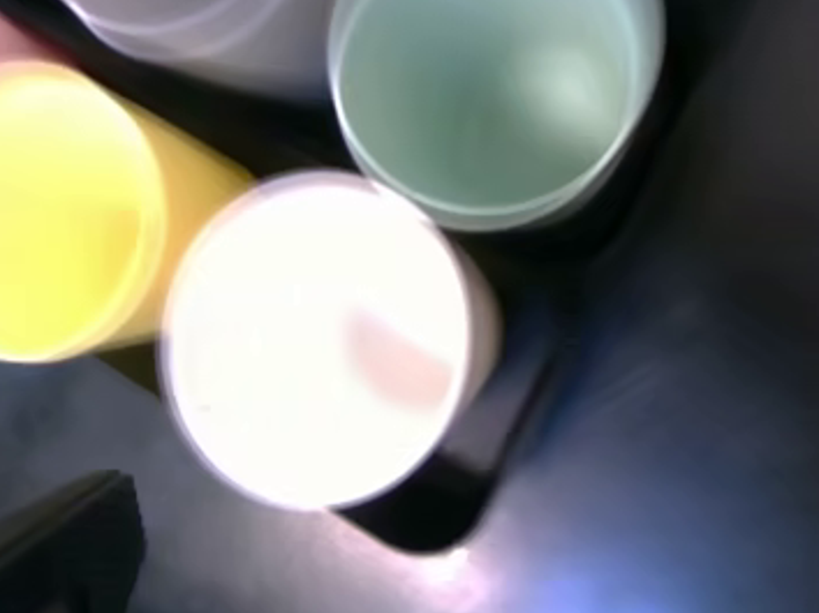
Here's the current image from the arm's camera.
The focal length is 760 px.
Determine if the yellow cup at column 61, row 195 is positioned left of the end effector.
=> Yep.
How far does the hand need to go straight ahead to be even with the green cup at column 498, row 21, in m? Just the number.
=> 0.160
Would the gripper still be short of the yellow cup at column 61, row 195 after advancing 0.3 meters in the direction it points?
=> Nope.
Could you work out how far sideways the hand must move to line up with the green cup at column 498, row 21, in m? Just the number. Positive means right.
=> -0.005
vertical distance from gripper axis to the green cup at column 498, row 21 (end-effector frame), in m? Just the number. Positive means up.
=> 0.034
